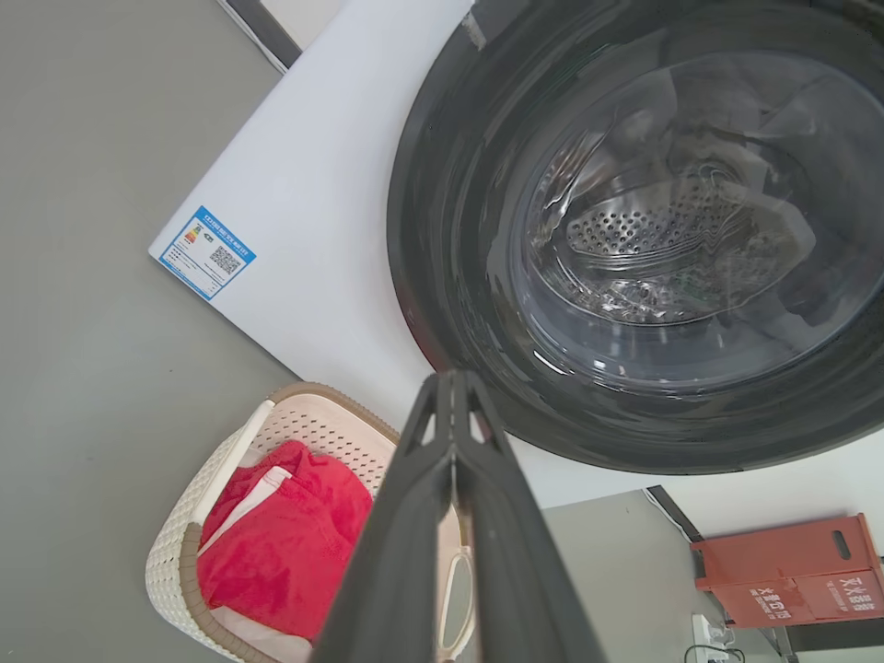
[request] Please estimate the real-world length of the red box near (796, 571), taking its longest visible dimension.
(A) 19.4 centimetres (B) 82.1 centimetres (C) 39.9 centimetres
[reply] C
[request] Taking depth into account, what's the distance between the red box near (796, 571) and the basket near (284, 432)?
(A) 244.0 centimetres (B) 66.2 centimetres (C) 468.3 centimetres (D) 127.1 centimetres
[reply] D
